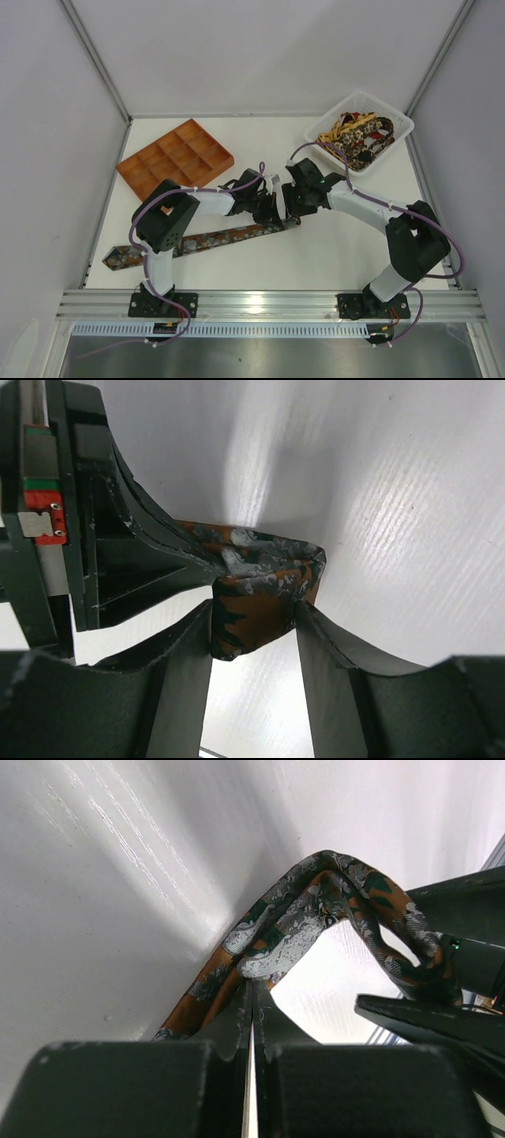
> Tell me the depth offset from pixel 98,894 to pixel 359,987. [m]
~0.163 meters
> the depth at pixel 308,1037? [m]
~0.082 meters
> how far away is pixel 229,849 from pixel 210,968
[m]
~0.048 meters
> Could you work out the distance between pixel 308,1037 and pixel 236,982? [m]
~0.053 meters
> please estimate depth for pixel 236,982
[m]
~0.129 meters
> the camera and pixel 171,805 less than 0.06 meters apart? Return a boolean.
false
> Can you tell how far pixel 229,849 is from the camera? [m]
~0.120 meters
